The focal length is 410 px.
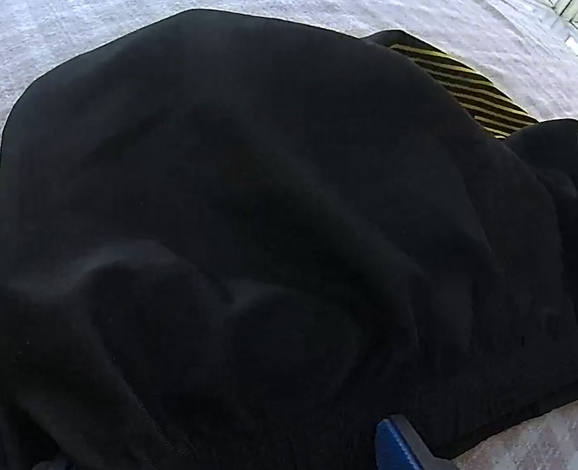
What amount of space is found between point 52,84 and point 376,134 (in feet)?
0.444

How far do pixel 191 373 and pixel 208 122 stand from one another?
87mm

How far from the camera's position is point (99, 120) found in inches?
5.35

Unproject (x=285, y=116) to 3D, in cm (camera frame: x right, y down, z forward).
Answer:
(-0.1, -4.5, 15.1)

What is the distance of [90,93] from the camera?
5.54 inches

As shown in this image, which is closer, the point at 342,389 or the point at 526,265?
the point at 342,389

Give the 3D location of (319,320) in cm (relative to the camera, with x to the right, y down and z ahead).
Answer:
(1.0, 2.7, 12.7)

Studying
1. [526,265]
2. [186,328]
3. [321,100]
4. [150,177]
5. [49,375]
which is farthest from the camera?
[526,265]

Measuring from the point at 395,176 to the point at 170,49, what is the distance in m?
0.106

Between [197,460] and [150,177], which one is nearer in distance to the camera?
[197,460]

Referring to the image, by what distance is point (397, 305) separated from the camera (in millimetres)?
135

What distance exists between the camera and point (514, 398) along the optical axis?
155mm

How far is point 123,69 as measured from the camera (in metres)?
0.147

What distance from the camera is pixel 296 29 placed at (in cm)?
16.4

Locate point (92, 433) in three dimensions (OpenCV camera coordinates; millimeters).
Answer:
(-51, 51, 88)

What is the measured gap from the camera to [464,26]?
0.442m

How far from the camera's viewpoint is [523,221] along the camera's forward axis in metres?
0.185

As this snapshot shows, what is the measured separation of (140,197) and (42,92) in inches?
2.82

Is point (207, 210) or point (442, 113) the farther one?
point (442, 113)

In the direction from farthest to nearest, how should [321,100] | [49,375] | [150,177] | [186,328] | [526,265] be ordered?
[526,265], [321,100], [150,177], [186,328], [49,375]

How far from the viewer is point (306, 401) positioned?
0.396 feet

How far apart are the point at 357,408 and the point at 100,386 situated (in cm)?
8.3

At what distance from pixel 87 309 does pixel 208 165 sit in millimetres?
65
